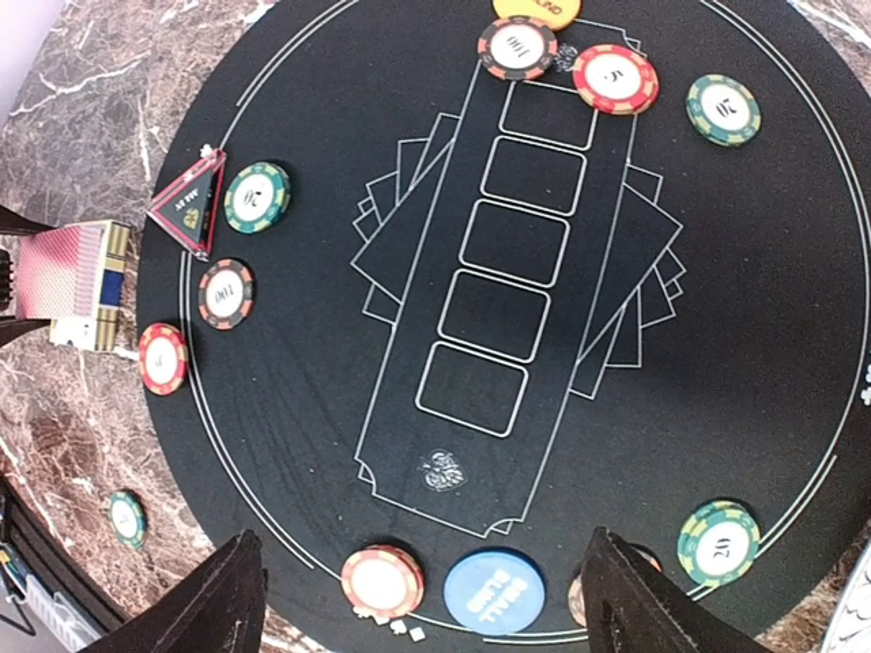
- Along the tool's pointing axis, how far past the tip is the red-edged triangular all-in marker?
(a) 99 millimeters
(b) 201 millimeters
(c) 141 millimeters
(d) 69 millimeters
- (b) 201 millimeters
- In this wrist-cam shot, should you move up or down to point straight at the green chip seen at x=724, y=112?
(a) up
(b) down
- (a) up
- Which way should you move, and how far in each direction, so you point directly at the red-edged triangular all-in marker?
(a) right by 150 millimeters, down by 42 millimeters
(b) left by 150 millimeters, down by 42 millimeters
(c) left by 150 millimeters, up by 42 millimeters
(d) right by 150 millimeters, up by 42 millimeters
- (c) left by 150 millimeters, up by 42 millimeters
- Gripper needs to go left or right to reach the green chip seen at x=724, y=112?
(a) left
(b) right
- (b) right
